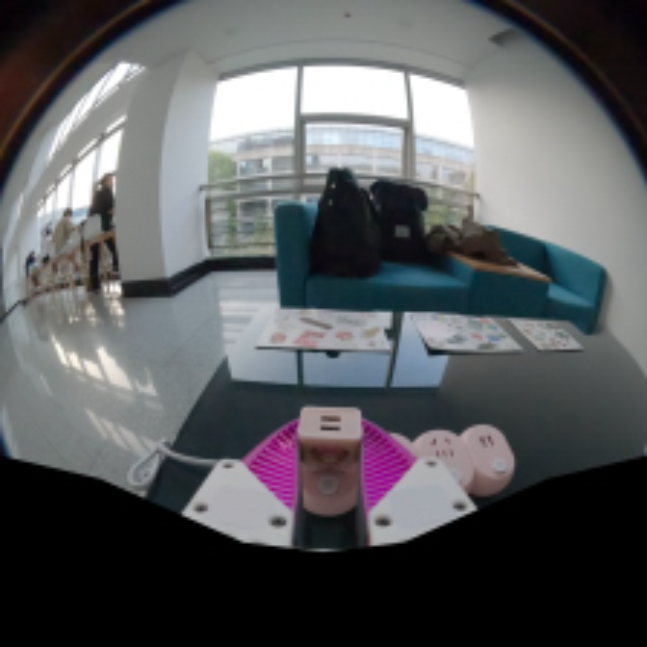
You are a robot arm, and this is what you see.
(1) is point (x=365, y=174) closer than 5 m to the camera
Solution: yes
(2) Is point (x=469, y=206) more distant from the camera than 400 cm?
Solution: no
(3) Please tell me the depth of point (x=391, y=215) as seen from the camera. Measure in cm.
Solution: Maybe 111.5 cm.
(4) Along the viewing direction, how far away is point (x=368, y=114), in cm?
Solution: I'd estimate 211.9 cm.
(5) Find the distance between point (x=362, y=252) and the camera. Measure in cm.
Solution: About 81.3 cm.
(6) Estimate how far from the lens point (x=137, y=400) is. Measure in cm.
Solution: Close to 87.2 cm.
